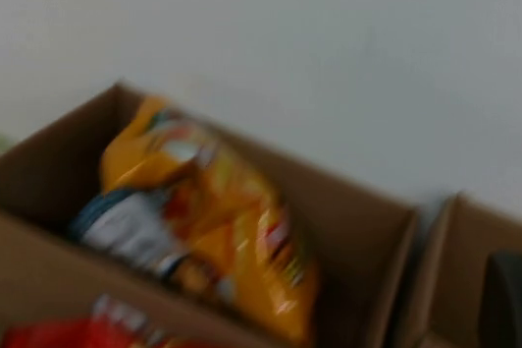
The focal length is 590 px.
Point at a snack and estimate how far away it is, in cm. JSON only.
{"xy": [244, 258], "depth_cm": 42.6}
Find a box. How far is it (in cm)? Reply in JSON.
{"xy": [36, 186], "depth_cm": 49.0}
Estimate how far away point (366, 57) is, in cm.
47.7
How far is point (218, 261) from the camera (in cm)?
42.8
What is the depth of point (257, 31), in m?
0.495
